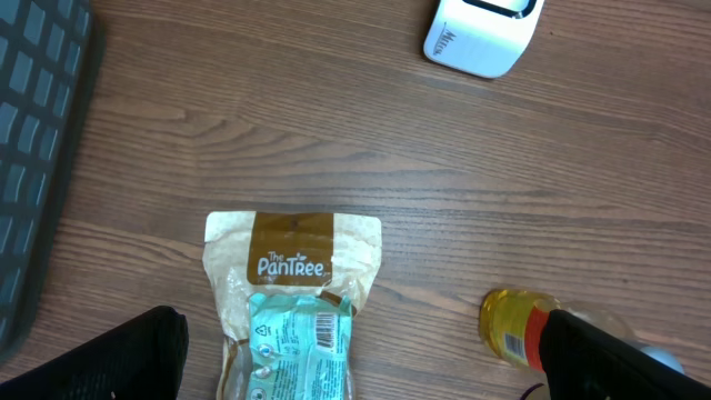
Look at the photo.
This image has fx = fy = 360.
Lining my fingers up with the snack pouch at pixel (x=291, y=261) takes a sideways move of 5.3 cm to the left.
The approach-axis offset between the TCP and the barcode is 12.8 cm.
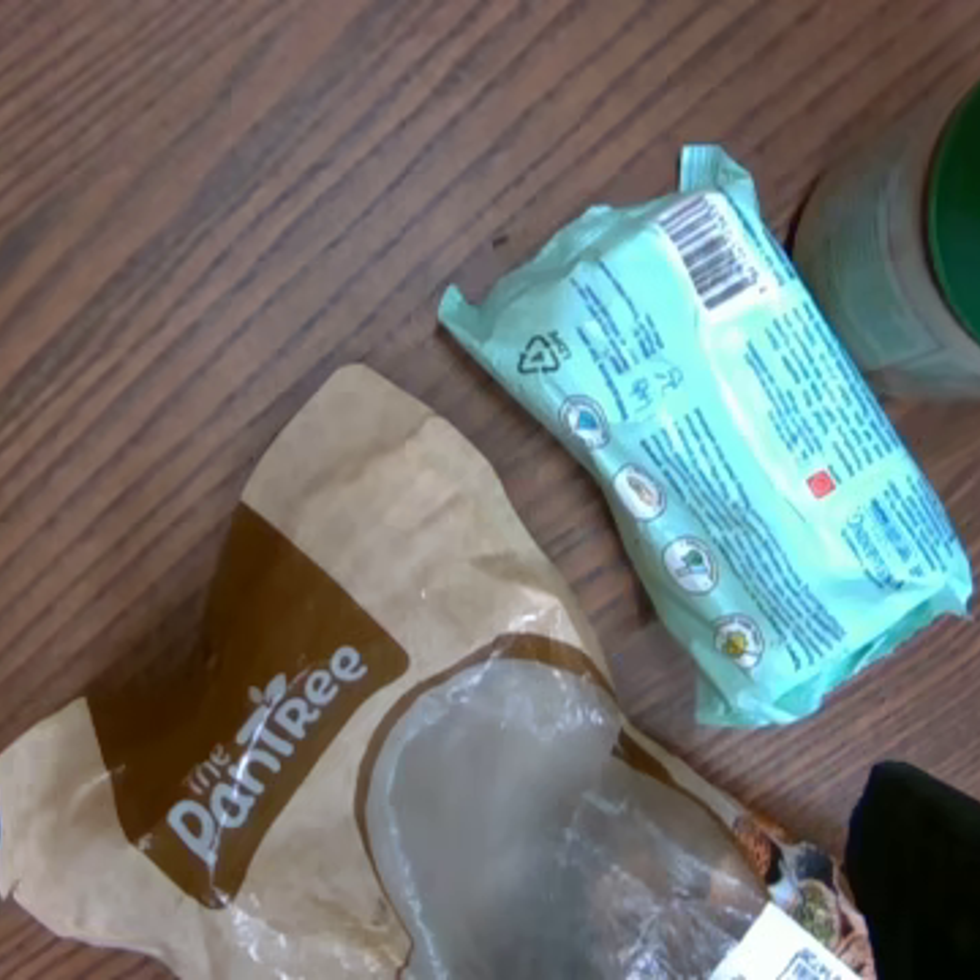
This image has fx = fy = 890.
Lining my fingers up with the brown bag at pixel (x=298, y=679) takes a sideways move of 2.3 cm to the left.
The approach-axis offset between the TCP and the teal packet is 11.6 cm.
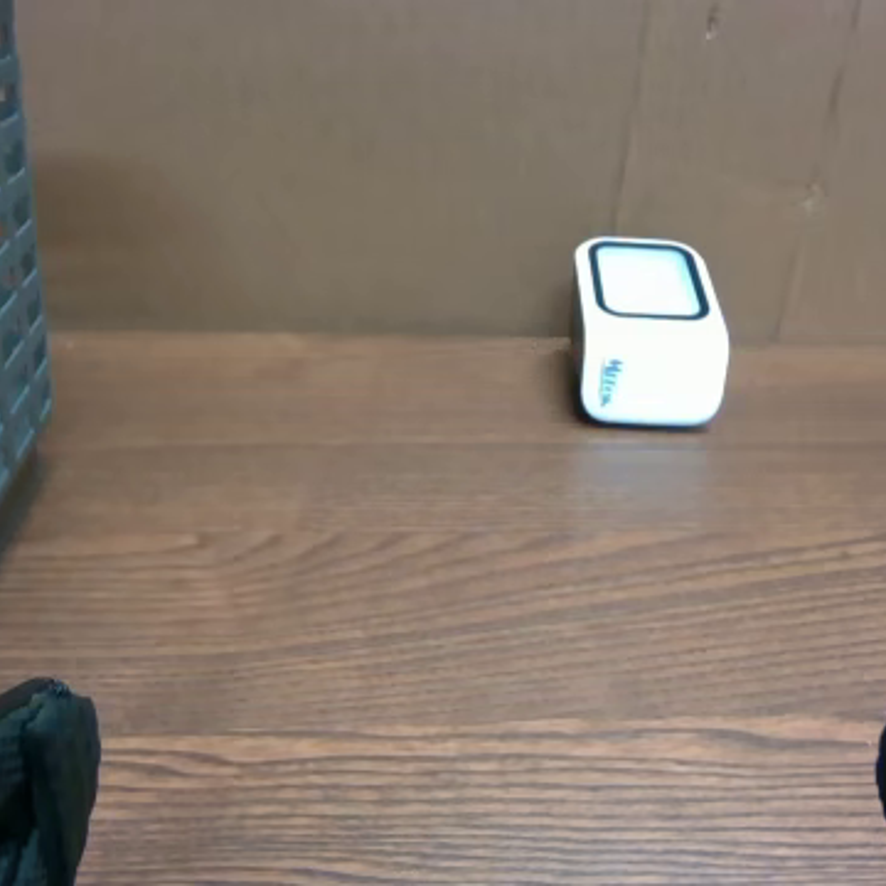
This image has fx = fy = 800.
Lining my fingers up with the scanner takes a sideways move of 10.8 cm to the right.
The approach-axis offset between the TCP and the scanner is 39.8 cm.
